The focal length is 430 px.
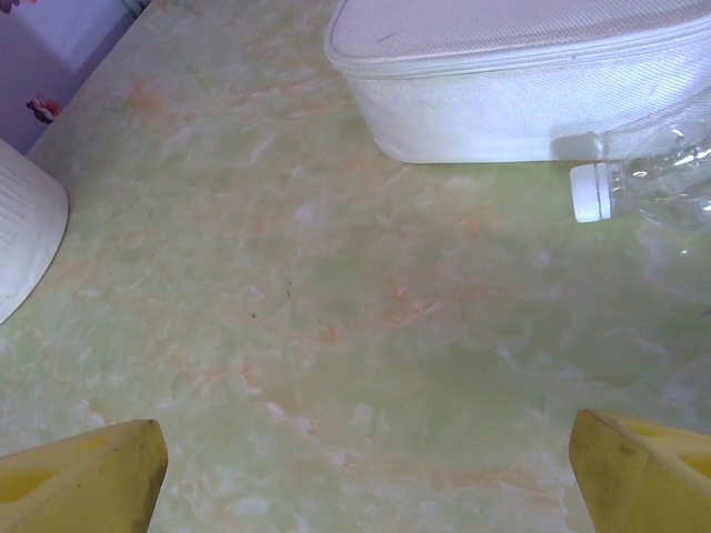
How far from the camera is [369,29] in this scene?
262 mm

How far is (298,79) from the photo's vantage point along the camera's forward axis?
0.426 metres

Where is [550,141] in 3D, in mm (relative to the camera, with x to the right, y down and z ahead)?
(117, -77, 262)

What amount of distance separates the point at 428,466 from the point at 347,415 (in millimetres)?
54

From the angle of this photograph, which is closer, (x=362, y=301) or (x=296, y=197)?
(x=362, y=301)

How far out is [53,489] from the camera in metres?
0.064

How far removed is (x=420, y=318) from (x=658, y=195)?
154 millimetres

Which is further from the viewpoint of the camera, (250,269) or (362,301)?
(250,269)

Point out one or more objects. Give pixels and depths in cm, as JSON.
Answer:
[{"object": "flat white box", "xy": [500, 78], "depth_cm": 23.0}, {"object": "white cap", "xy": [590, 193], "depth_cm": 23.2}]

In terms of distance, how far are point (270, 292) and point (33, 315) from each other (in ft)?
0.849

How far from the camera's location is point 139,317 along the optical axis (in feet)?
1.160

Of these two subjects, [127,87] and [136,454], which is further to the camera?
[127,87]

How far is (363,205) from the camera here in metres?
0.322

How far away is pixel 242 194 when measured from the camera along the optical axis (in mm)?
376

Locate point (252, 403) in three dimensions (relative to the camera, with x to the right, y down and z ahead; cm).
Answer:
(-6.9, 8.9, 28.0)

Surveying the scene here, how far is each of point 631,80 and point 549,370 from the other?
15.2 cm

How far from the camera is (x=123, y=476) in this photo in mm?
79

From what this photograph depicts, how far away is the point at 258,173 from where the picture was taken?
382 millimetres
